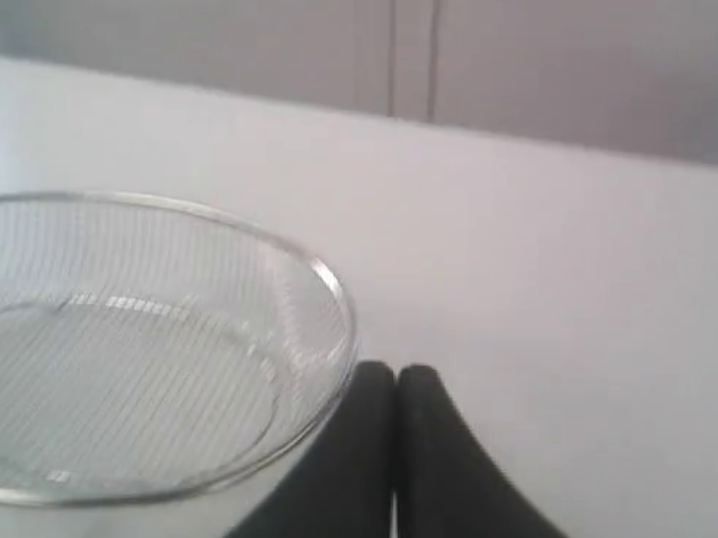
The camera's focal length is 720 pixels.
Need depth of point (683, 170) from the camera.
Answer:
~0.614m
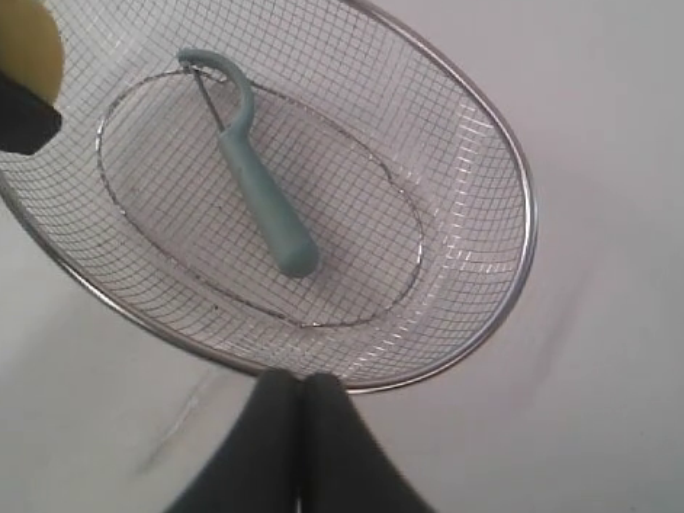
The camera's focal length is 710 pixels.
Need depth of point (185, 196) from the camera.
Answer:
~0.418m
